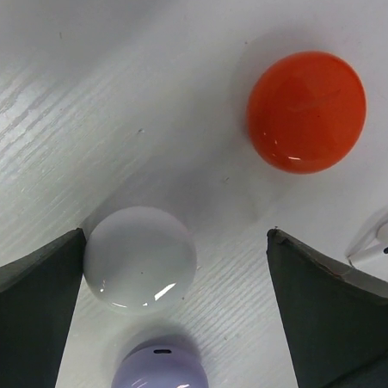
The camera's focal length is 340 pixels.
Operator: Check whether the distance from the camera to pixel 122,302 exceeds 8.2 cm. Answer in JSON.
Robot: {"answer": true}
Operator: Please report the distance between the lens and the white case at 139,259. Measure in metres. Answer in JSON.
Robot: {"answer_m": 0.143}
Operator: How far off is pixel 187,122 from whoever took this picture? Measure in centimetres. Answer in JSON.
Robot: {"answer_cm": 14.5}
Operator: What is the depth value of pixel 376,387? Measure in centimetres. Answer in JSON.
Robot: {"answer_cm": 7.3}
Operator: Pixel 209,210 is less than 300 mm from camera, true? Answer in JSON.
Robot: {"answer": true}
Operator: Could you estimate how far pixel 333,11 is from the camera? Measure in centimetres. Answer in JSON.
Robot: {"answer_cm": 14.4}
